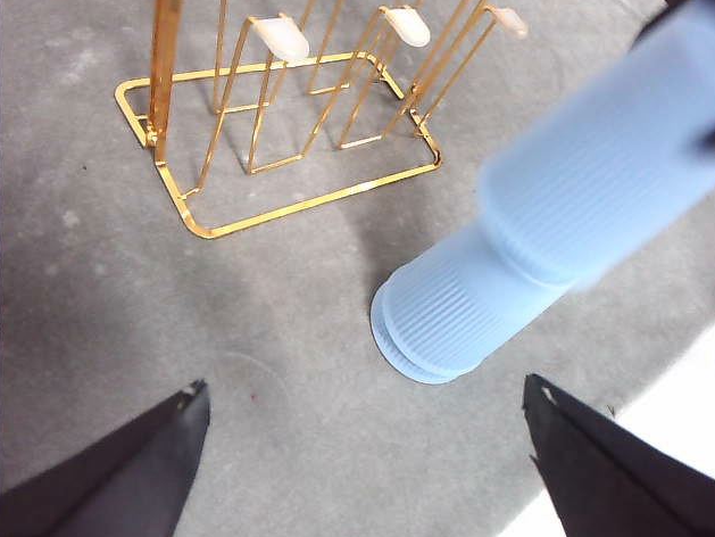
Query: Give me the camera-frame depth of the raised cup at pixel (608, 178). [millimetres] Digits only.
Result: 202
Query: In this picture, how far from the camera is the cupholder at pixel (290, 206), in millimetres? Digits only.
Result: 369
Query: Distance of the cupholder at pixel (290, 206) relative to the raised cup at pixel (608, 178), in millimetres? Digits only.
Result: 222
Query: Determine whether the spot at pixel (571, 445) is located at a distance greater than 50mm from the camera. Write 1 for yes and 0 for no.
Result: 1
